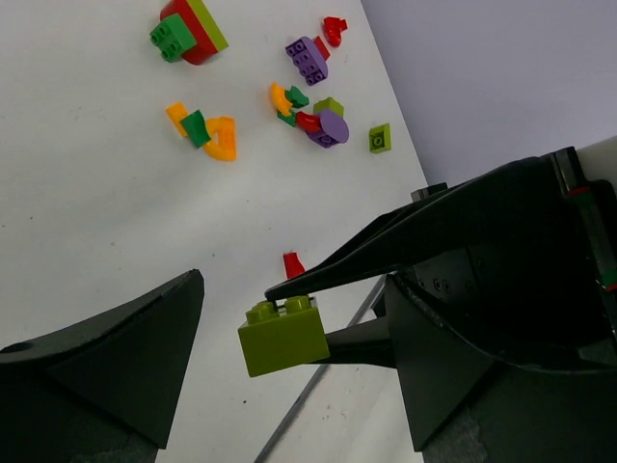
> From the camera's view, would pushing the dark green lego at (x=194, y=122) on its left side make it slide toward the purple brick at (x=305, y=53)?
Yes
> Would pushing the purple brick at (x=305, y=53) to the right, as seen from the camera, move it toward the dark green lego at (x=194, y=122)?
No
